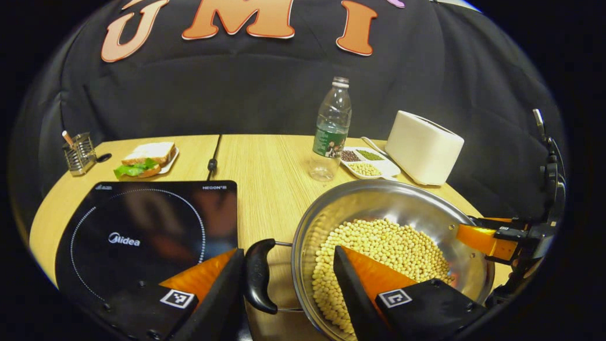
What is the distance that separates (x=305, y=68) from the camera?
0.545 metres

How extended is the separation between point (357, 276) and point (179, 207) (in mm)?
193

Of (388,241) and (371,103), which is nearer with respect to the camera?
(388,241)

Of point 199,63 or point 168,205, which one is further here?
point 199,63

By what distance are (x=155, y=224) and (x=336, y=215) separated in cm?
20.6

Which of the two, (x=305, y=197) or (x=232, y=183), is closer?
(x=232, y=183)

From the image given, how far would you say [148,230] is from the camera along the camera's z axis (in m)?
0.130

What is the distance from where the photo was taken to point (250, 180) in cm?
32.3

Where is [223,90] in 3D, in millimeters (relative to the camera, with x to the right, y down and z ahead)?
(-249, -296, 508)

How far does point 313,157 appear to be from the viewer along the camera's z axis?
34.5cm

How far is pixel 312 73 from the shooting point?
0.560 m

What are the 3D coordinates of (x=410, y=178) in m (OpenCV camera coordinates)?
(0.277, 0.022, 0.418)

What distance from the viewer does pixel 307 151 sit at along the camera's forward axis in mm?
476

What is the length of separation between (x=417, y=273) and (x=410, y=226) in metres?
0.088

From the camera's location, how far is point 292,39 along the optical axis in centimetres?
46.6

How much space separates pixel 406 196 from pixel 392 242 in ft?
0.247

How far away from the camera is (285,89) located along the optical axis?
572 millimetres
